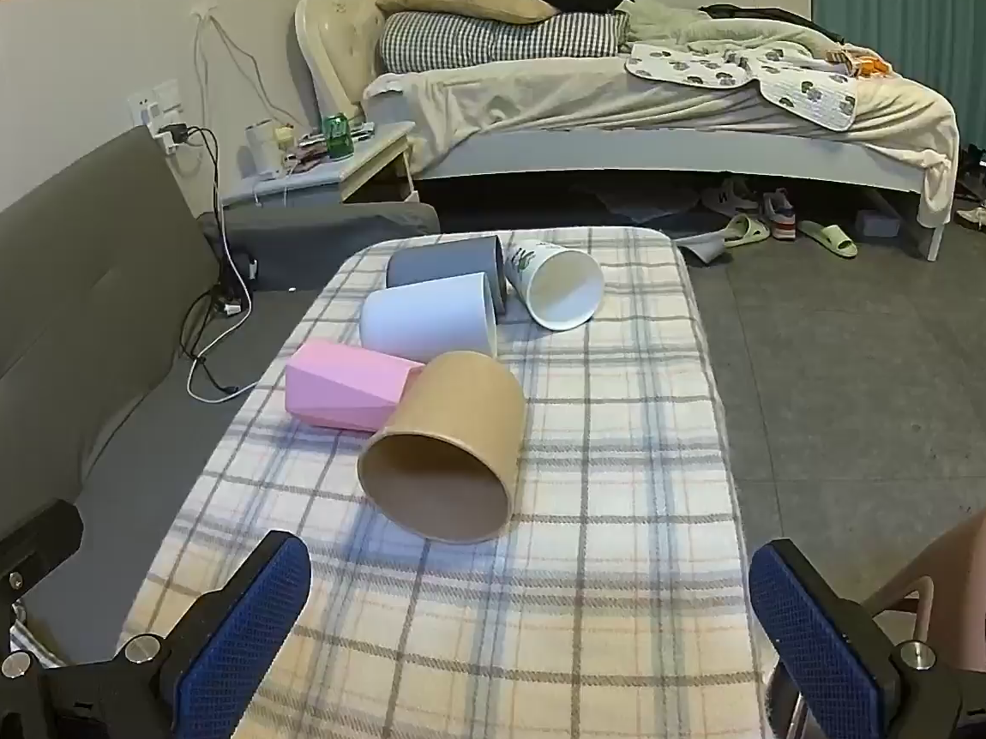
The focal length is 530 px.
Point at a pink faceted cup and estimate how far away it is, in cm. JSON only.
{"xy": [349, 393], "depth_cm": 35.0}
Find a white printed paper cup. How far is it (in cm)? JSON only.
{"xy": [555, 282], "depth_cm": 44.4}
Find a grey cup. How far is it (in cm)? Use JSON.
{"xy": [443, 261], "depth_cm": 44.5}
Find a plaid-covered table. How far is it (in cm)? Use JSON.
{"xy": [533, 625], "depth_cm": 25.9}
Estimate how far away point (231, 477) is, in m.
0.357
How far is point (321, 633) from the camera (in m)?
0.260
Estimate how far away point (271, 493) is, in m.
0.344
